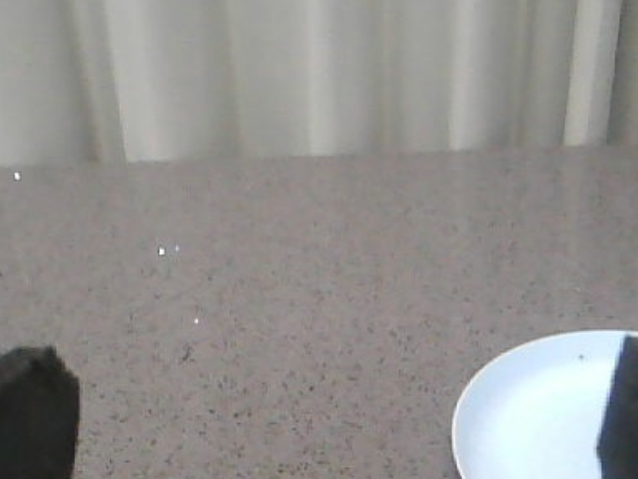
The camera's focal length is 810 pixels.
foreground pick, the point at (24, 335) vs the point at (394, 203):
point at (24, 335)
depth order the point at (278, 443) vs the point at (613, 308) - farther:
point at (613, 308)
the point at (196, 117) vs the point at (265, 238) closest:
point at (265, 238)
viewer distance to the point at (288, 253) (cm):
59
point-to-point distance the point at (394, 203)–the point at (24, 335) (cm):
30
